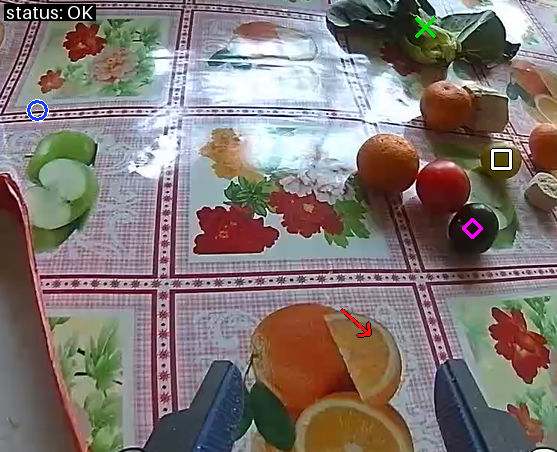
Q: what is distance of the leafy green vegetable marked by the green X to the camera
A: 0.338 m
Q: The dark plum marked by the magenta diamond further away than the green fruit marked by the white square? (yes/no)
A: No
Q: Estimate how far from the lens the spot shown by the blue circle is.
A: 0.268 m
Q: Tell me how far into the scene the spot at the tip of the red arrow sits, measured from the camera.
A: 0.202 m
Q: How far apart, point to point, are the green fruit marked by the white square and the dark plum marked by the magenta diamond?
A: 0.075 m
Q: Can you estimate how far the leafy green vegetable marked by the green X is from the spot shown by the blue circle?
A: 0.294 m
